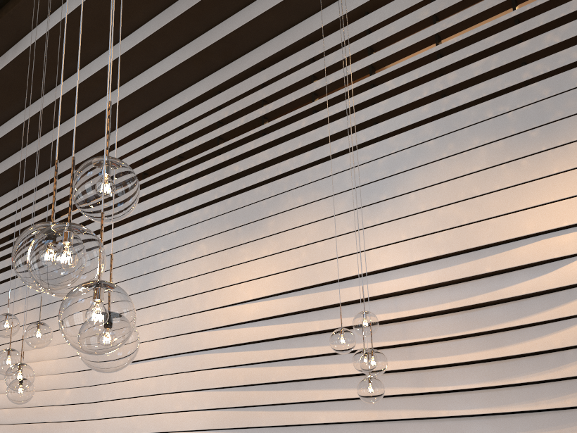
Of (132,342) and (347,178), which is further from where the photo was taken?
(347,178)

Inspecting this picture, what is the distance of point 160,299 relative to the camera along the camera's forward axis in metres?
6.15

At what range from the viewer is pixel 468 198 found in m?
4.41

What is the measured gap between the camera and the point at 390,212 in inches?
188

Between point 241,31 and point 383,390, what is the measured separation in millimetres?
3758

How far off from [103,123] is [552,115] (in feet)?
16.8

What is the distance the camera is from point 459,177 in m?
4.53

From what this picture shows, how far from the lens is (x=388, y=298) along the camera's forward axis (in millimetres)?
4723

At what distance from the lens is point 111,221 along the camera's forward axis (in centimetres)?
155

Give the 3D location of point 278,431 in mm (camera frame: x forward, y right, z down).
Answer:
(5136, -85, 1831)

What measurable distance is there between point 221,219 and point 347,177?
4.65 ft

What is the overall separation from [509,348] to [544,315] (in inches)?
13.8

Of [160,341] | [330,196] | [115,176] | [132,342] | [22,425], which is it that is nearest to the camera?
[115,176]

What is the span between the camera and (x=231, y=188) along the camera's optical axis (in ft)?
19.4

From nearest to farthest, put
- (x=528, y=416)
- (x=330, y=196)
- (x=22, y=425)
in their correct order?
(x=528, y=416)
(x=330, y=196)
(x=22, y=425)

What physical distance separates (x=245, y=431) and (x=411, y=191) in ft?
8.17

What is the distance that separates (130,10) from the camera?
20.4ft

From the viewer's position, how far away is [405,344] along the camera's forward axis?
4714 millimetres

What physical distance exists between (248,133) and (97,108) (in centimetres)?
225

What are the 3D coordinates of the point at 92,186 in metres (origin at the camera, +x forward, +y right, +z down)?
(1.49, -0.47, -0.07)

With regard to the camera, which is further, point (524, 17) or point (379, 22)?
point (379, 22)

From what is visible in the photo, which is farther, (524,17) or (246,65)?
(246,65)

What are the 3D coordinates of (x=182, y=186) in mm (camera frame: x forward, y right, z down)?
(6393, -1088, -307)
